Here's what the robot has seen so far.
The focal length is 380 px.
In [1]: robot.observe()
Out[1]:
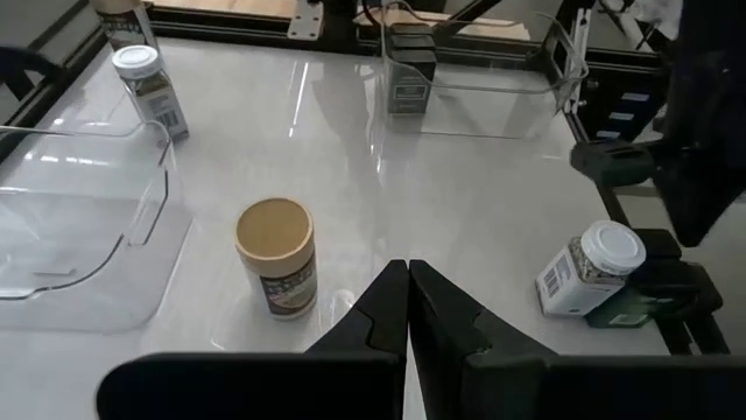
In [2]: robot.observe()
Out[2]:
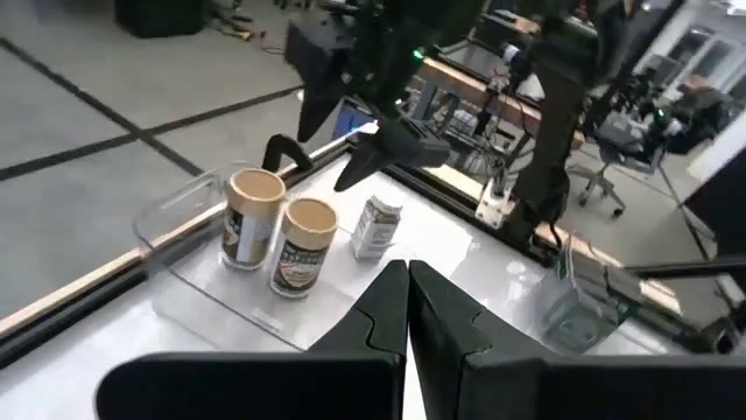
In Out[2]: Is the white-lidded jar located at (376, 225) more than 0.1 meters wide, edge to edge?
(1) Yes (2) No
2
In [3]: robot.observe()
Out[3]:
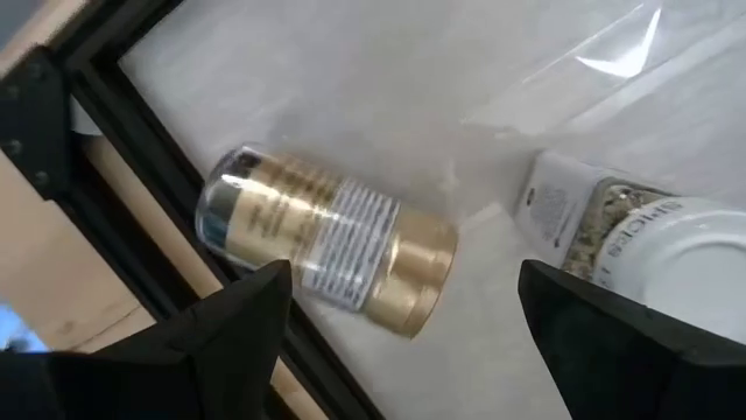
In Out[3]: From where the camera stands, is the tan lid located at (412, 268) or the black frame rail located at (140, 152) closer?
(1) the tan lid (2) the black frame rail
1
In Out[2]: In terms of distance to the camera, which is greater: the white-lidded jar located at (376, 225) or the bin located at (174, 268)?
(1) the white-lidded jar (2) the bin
1
